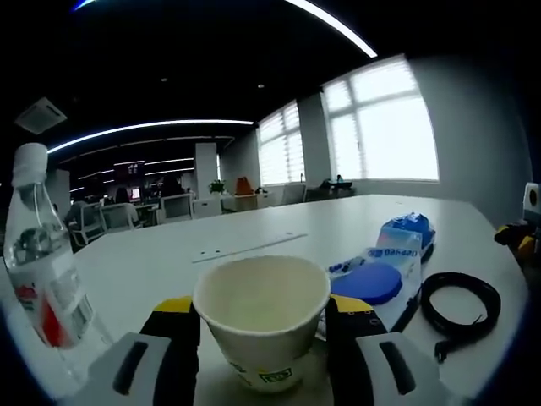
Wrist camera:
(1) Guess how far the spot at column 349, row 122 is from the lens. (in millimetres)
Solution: about 2342 mm
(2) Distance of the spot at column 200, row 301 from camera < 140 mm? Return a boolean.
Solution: true
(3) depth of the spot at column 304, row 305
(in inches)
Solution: about 3.7 in
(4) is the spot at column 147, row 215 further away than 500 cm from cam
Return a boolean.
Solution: false
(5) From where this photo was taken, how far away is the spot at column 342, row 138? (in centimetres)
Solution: about 254.5 cm
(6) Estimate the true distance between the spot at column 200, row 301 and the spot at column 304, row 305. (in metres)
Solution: about 0.059 m
